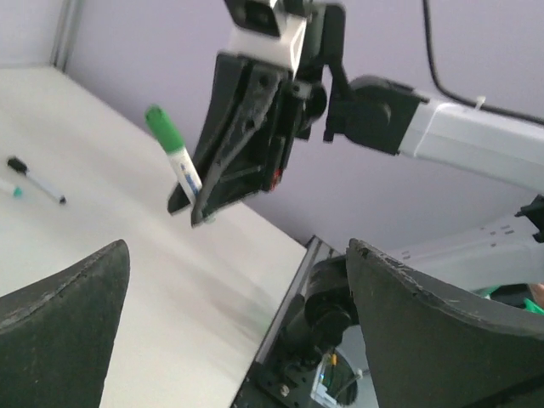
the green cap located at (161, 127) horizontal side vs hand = Left.
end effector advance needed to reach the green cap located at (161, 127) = 8.0 cm.
